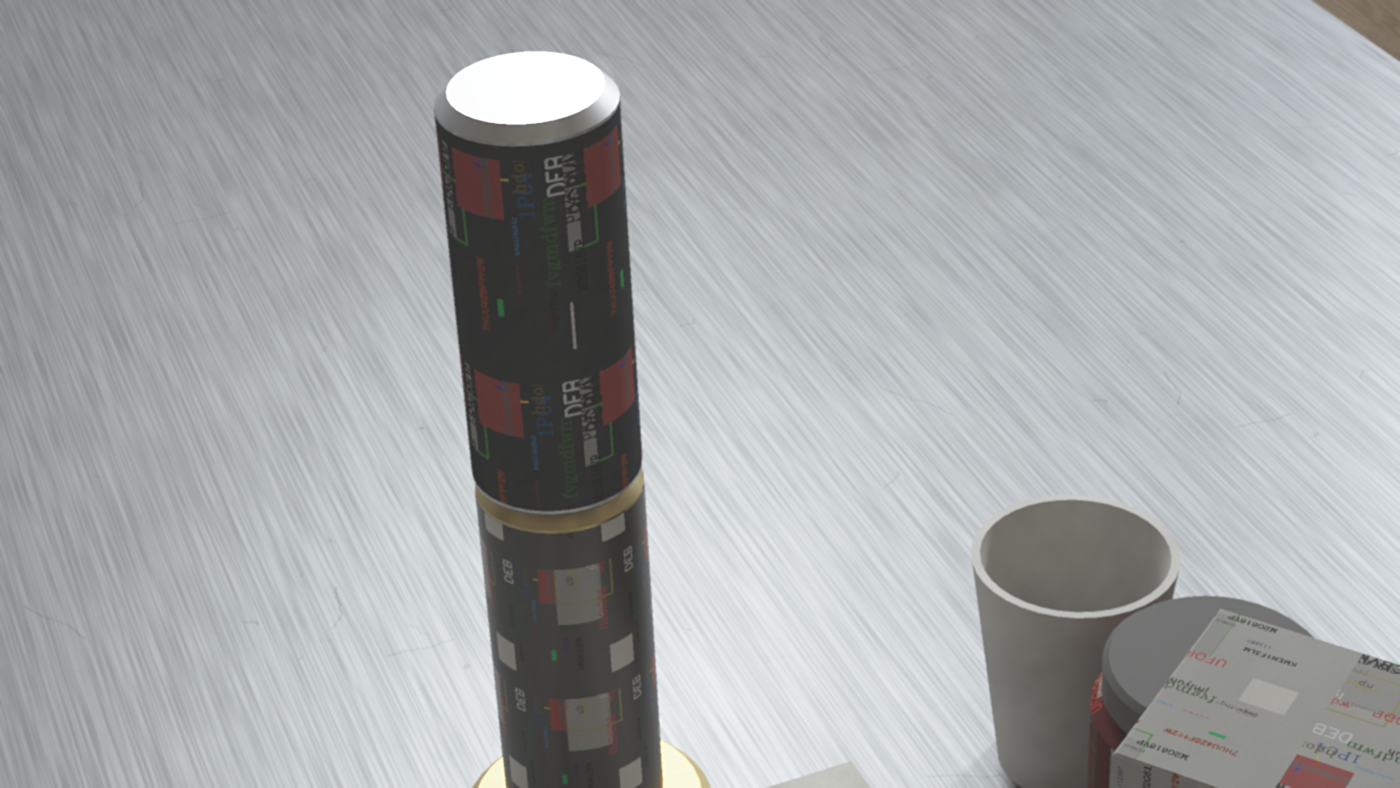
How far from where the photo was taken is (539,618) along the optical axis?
856 millimetres

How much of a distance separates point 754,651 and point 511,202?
0.32 meters

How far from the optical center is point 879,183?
4.447 ft

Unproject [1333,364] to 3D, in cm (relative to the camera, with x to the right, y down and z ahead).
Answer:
(27.7, -1.3, 120.1)

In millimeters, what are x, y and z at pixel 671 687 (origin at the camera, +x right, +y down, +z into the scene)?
(-11, 110, 1032)

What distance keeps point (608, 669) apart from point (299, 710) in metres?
0.20

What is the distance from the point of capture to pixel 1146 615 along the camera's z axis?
0.89 meters

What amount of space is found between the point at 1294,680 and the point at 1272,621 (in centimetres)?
18.6

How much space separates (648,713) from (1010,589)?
6.13 inches

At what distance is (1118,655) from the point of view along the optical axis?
876 mm

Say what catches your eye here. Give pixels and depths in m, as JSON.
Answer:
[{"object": "cup", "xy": [1053, 645], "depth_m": 0.923}]

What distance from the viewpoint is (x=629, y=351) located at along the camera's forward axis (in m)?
0.82

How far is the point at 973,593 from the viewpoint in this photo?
1.07 m

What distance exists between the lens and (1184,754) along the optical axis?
2.236 ft

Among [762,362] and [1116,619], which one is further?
[762,362]

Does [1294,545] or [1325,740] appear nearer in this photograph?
[1325,740]

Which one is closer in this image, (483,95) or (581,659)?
(483,95)

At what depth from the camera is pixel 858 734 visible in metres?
1.00
